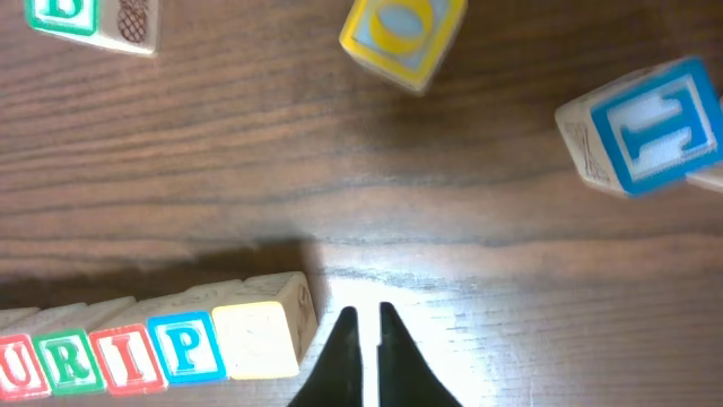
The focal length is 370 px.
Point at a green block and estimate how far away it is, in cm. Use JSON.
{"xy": [71, 20], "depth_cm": 12.9}
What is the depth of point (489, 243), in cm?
14.9
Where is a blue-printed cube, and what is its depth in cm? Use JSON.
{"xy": [641, 128], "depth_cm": 10.4}
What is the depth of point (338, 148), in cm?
15.2
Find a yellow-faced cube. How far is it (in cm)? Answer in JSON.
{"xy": [398, 33], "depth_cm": 11.2}
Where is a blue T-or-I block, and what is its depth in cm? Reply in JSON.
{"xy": [182, 332], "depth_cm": 14.6}
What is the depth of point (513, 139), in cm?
14.0
